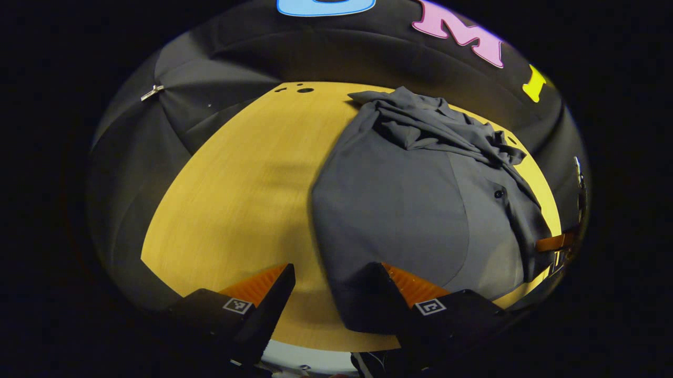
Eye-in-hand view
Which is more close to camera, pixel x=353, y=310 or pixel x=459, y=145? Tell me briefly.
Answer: The nearer one is pixel x=353, y=310.
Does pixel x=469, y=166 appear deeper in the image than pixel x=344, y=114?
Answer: No.
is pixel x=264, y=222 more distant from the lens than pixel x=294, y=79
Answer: No.
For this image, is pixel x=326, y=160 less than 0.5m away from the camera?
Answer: Yes.
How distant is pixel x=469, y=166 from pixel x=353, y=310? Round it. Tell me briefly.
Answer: ~0.30m
